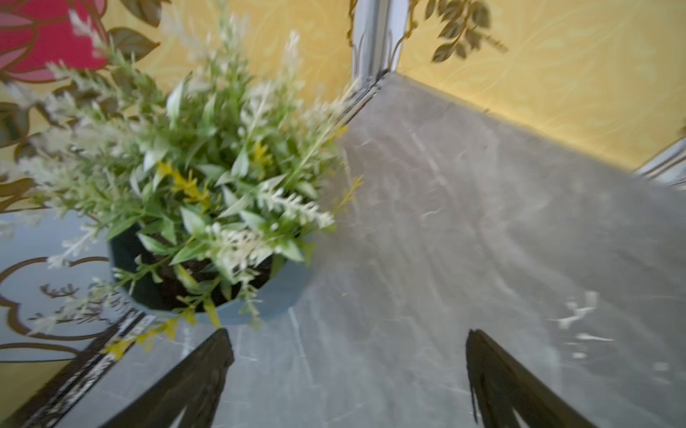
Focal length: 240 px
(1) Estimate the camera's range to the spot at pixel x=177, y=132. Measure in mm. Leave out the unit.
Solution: 111
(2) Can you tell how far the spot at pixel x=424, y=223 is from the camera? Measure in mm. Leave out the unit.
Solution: 300
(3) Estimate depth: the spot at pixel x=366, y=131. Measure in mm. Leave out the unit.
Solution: 380
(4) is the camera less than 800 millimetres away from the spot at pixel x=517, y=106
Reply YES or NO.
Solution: YES
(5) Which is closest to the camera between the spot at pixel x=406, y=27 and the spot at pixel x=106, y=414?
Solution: spot at pixel x=106, y=414
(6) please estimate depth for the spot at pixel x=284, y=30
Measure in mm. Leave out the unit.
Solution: 301
